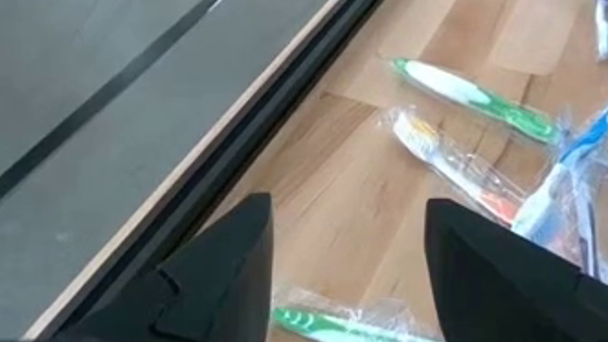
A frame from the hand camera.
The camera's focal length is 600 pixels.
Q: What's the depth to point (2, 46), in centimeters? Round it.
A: 206 centimeters
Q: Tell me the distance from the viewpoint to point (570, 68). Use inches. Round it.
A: 15 inches
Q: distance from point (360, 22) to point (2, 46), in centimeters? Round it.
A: 199 centimeters
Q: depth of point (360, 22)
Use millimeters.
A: 443 millimeters
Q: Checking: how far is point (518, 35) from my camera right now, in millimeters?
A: 416 millimeters
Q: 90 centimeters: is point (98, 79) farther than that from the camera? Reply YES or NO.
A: YES
